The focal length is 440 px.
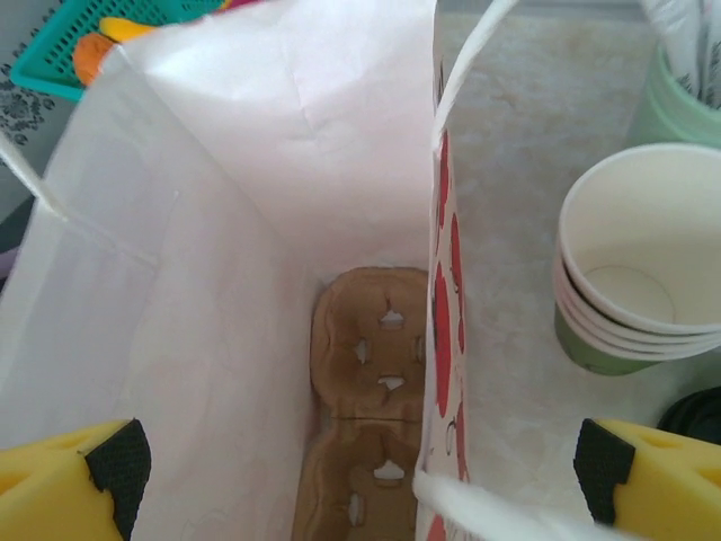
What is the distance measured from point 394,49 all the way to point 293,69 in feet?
0.126

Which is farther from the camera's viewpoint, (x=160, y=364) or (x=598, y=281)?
(x=598, y=281)

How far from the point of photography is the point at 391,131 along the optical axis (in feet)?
0.626

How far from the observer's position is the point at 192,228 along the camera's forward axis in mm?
195

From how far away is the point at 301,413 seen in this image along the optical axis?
0.294 meters

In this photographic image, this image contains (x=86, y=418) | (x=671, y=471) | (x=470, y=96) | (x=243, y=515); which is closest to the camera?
(x=671, y=471)

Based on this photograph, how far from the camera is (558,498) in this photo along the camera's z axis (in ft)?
0.944

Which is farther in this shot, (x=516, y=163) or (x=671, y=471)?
(x=516, y=163)

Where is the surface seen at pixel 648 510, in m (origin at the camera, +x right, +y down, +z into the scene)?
(0.047, 0.038, 0.072)

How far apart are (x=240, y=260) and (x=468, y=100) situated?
0.317 meters

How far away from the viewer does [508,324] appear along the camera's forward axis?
0.342 meters

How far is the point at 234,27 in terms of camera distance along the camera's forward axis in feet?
0.491

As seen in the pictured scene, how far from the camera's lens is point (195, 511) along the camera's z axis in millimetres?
187

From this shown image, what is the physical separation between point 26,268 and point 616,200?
0.810 feet

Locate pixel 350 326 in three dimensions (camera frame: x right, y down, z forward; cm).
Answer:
(-0.7, 3.8, 33.0)

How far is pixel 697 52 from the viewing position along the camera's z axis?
0.705 feet

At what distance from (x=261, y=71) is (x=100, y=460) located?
140 mm
